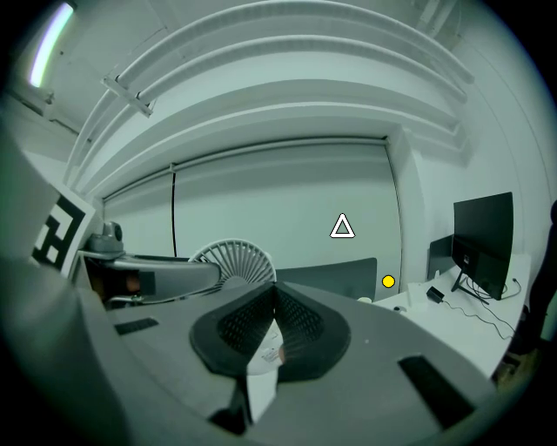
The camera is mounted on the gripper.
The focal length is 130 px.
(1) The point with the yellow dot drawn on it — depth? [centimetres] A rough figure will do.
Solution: about 73 cm
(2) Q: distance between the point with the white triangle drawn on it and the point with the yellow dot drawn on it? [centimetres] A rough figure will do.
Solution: about 56 cm
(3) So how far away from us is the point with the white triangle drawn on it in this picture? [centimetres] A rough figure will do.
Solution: about 78 cm
